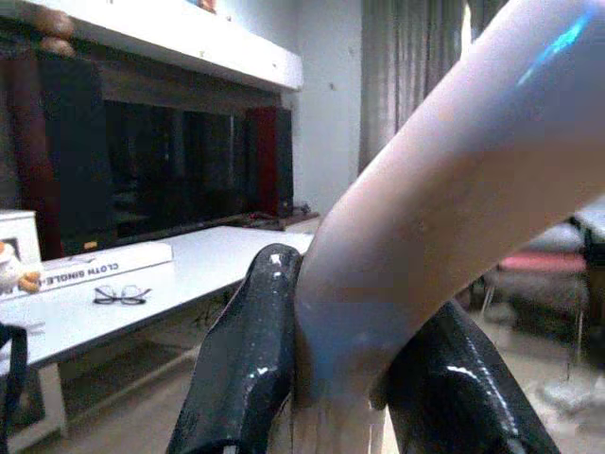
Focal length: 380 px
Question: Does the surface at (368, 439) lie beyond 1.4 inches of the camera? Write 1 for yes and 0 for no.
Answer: 1

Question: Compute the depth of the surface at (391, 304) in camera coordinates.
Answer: 6.0 centimetres

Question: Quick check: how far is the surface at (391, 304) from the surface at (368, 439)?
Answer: 3.8 centimetres

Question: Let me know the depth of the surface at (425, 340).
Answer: 6.3 centimetres

